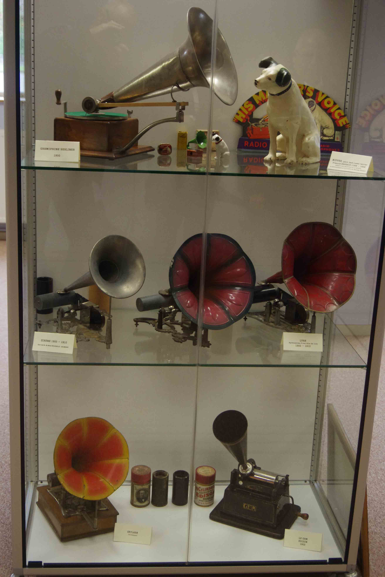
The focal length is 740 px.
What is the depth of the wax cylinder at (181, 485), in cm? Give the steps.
Opposite edges: (181, 470), (179, 506)
Physical span ≈ 12.0 cm
Span in pixels = √((181 - 179)² + (506 - 470)²) = 36 px
Depth = focal length · physical span / span in pixels = 740 · 12.0 / 36 = 246.7 cm
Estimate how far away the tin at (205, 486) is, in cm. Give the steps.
Opposite edges: (206, 465), (203, 507)
Physical span ≈ 13.8 cm
Span in pixels = √((206 - 203)² + (507 - 465)²) = 42 px
Depth = focal length · physical span / span in pixels = 740 · 13.8 / 42 = 243.1 cm
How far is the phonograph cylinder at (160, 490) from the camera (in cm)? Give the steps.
Opposite edges: (160, 469), (159, 507)
Physical span ≈ 12.3 cm
Span in pixels = √((160 - 159)² + (507 - 469)²) = 38 px
Depth = focal length · physical span / span in pixels = 740 · 12.3 / 38 = 239.5 cm
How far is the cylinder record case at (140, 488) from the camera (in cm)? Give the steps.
Opposite edges: (141, 465), (140, 507)
Physical span ≈ 14.1 cm
Span in pixels = √((141 - 140)² + (507 - 465)²) = 42 px
Depth = focal length · physical span / span in pixels = 740 · 14.1 / 42 = 248.4 cm
